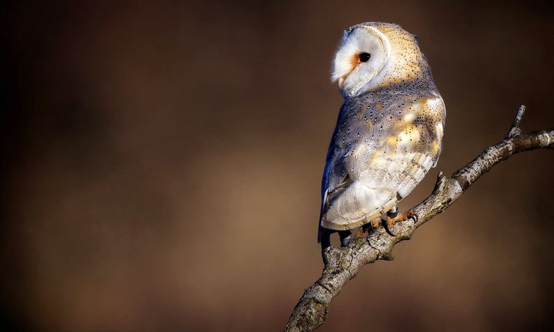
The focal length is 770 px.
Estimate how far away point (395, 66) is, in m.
1.112
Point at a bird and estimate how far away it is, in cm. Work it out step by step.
Position in the image: (378, 130)
Opposite edges: (347, 244), (397, 24)
Size in the image = sqrt((397 - 347)^2 + (244 - 24)^2) = 226 px
Actual size: about 31.0 cm
Distance = focal length * actual size / size in the image = 770 * 31.0 / 226 = 105.6 cm
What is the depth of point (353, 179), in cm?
101.4
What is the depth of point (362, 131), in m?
1.040
